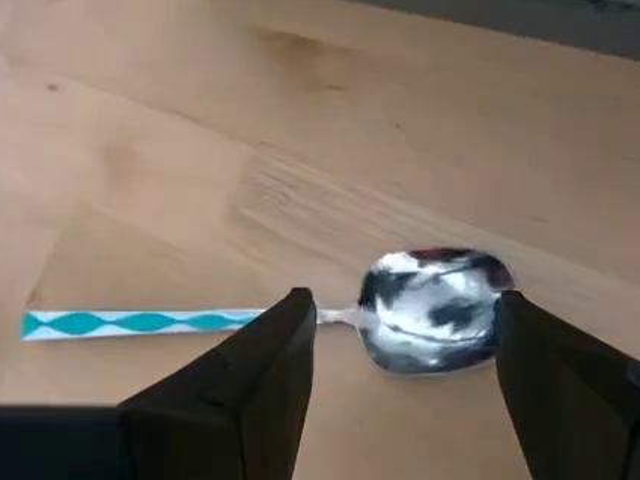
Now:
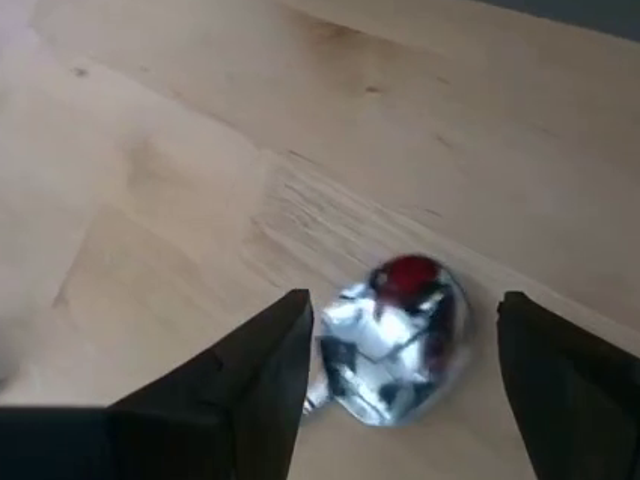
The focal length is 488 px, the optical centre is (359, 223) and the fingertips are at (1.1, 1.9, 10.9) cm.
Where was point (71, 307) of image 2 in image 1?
[46, 304]
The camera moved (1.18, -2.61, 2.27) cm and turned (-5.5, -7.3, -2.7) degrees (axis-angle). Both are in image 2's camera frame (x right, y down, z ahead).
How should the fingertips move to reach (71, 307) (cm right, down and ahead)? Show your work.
Same point in image 1: (46, 304)
Lens distortion: small
Without the rotation = (46, 304) rotated by (5.5, 7.3, 2.7) degrees = (128, 240)
Parallax in y = 240 − 307 = -67 px
Pixels from centre = 240 − 223 = 17 px
Depth = (focal length × move down − pixels from centre × move ahead) ÷ parallax = (488 × (-2.61) − 17 × 2.27) ÷ (-67) = (-1273.68 − 38.59) ÷ (-67) = -1312.27 ÷ (-67) = 19.6 cm
Right of the camera = (x − centre x) × depth ÷ focal length = (71 − 359) × 19.6 ÷ 488 = -11.6 cm
Down from the camera = (y − centre y) × depth ÷ focal length = (307 − 223) × 19.6 ÷ 488 = 3.4 cm
Offset = (right, down, depth) − fingertips = (-11.6, 3.4, 19.6) − (1.1, 1.9, 10.9) = (-12.7, 1.5, 8.7) cm
Between the fingers? no
